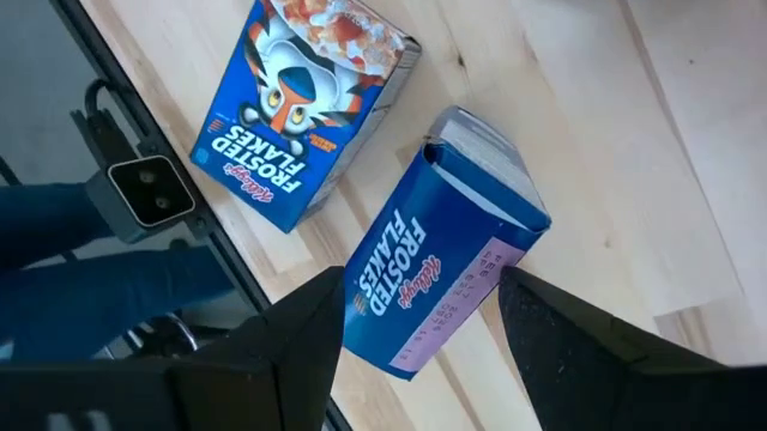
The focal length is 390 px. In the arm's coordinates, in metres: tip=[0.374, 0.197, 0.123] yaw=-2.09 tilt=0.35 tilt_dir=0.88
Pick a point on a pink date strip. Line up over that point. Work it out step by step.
Pink date strip: at (479, 287)
Where the gripper would land: (423, 283)
Offset right in the image ≈ 0.015 m
Offset up in the image ≈ 0.000 m
Image right, in the arm's axes = (cos(yaw), sin(yaw)) = (cos(-2.09), sin(-2.09)) = (-0.496, -0.868)
Image up, in the arm's axes = (-sin(yaw), cos(yaw)) = (0.868, -0.496)
Move = offset right × image right + offset up × image up = 0.015 × (-0.496, -0.868) + 0.000 × (0.868, -0.496) = (-0.007, -0.013) m
New position = tip + move = (0.374, 0.197) + (-0.007, -0.013) = (0.367, 0.184) m
Distance to move = √((-0.007)² + (-0.013)²) = 0.015 m
Lined up already (within 0.02 m)? 0.015 < 0.02, so yes
